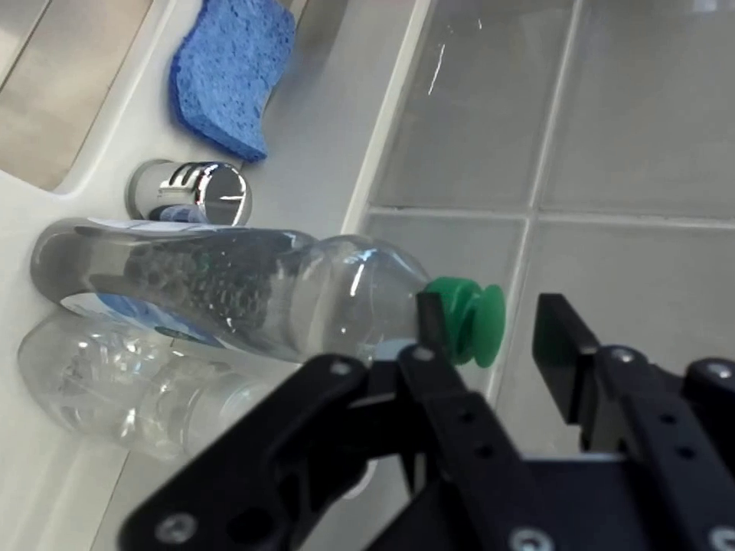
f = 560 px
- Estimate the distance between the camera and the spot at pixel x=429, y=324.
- About 147 mm from the camera.
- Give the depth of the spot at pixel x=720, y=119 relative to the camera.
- Maybe 253 mm.
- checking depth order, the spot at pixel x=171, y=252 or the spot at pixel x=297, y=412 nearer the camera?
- The spot at pixel x=297, y=412, by the look of it.
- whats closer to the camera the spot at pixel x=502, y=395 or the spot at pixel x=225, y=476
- The spot at pixel x=225, y=476 is nearer.
